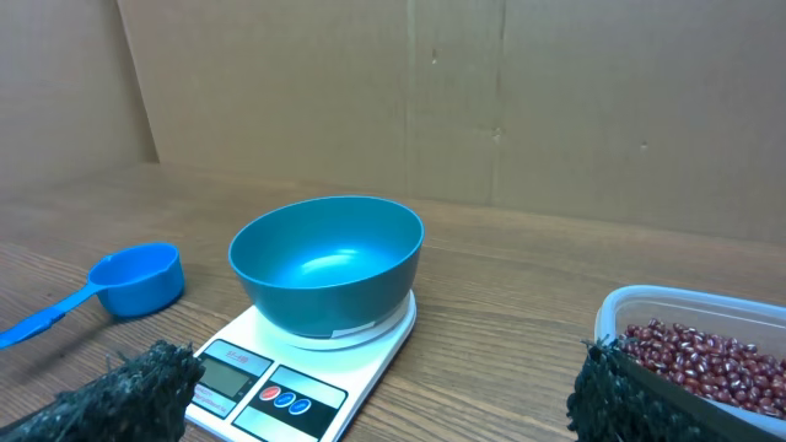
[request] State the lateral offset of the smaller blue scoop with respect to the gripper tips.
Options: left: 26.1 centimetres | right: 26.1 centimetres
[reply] left: 26.1 centimetres
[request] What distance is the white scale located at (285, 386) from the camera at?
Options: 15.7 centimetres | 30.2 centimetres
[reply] 30.2 centimetres
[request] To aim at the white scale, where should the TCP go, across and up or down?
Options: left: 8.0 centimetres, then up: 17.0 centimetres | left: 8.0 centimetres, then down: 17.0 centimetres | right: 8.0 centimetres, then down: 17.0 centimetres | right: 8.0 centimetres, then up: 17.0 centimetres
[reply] left: 8.0 centimetres, then down: 17.0 centimetres
